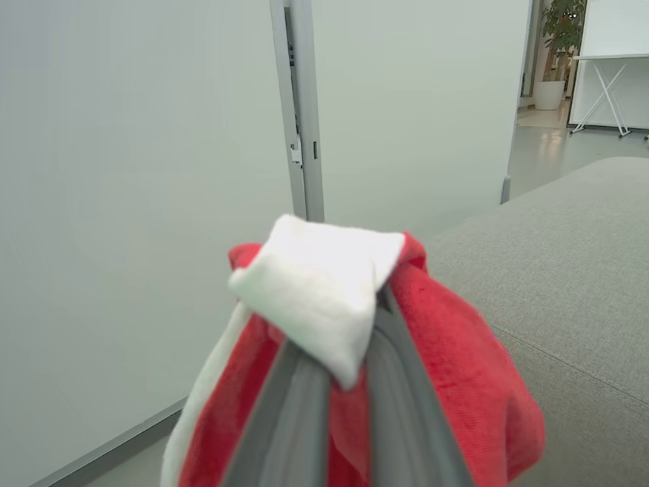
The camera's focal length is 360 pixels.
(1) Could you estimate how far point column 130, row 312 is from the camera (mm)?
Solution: 585 mm
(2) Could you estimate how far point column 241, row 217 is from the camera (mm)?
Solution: 673 mm
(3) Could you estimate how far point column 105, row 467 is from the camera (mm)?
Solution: 648 mm
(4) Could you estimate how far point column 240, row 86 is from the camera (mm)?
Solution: 606 mm
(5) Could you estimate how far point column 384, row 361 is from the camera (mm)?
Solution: 68 mm
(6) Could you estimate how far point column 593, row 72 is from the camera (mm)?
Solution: 3133 mm
